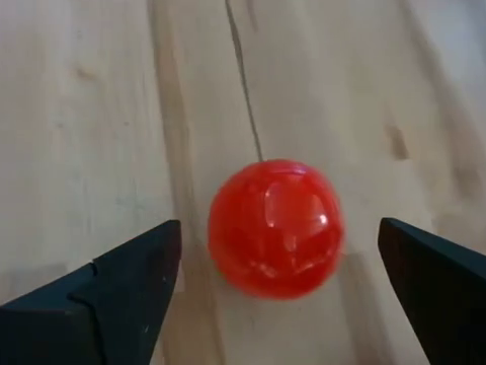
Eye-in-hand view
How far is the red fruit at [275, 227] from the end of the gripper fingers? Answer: My estimate: 5 millimeters.
